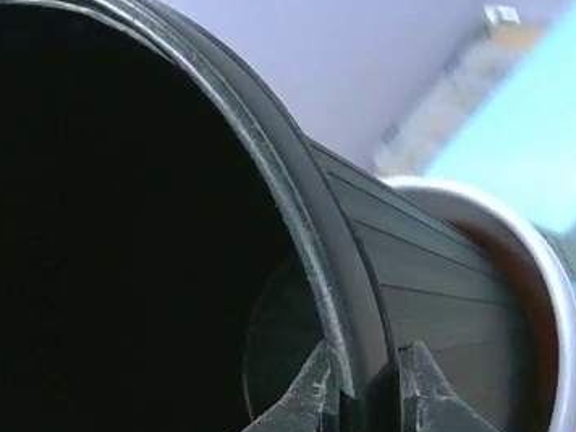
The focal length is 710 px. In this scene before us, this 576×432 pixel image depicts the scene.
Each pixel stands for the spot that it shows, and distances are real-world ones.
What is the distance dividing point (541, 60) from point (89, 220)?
1.954 ft

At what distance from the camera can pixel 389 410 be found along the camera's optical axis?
0.380 ft

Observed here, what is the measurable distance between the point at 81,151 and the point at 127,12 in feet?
0.28

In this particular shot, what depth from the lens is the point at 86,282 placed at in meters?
0.25

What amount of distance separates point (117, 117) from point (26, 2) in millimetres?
43

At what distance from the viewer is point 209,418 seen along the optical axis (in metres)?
0.26

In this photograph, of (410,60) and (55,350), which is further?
(410,60)

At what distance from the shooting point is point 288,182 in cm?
12.3

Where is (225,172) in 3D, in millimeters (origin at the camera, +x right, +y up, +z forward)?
(-19, 13, 226)

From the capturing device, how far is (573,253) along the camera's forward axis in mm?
575

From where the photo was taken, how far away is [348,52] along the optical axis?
35.63 inches

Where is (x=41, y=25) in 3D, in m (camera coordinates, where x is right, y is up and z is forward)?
(-0.059, 0.046, 0.185)

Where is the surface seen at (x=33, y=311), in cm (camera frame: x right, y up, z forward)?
(-8.5, -3.3, 24.8)

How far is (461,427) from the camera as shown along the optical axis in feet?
0.30

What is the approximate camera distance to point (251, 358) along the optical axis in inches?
10.37

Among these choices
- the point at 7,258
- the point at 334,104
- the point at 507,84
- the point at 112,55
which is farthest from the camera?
the point at 334,104

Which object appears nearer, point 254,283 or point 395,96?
point 254,283

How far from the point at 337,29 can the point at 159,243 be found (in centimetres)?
69.3

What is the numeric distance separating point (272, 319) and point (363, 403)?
15.1 cm

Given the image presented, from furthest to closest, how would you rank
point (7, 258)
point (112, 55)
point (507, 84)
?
1. point (507, 84)
2. point (7, 258)
3. point (112, 55)

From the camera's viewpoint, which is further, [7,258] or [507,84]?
[507,84]

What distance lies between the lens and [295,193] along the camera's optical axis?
12.2cm

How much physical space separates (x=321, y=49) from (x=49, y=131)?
700mm
